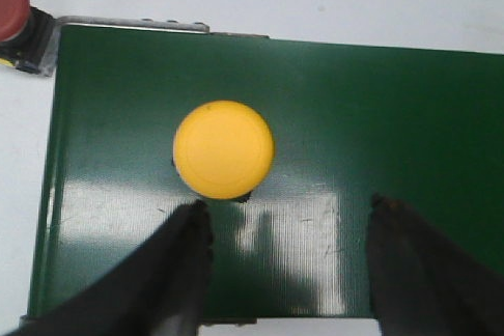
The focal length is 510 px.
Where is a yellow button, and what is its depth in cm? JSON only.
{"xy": [222, 150], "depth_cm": 18.8}
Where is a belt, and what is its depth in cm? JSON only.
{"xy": [421, 152], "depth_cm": 28.2}
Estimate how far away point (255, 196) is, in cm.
26.8
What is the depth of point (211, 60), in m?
0.276
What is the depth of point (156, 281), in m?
0.084
